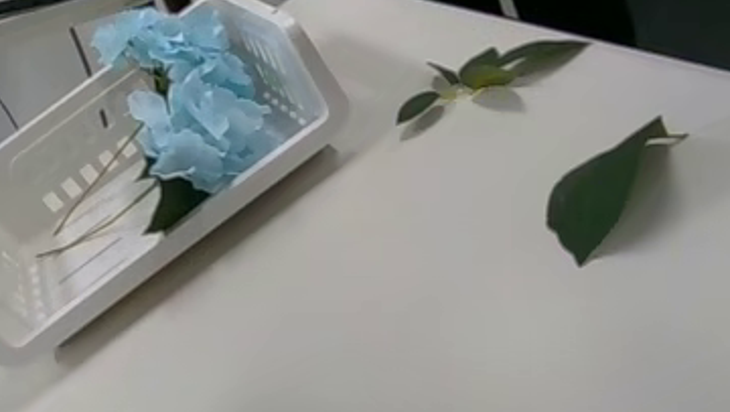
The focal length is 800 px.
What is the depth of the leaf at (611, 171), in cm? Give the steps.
Actual span ≈ 9.1 cm
Edges: (559, 238), (655, 118)
Span in the image = √((655 − 559)² + (238 − 118)²) = 154 px
Depth = focal length × actual span ÷ span in the image = 800 × 9.1 ÷ 154 = 47.3 cm
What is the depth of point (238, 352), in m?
0.561
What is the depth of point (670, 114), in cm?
51.8
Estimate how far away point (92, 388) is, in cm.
61.9
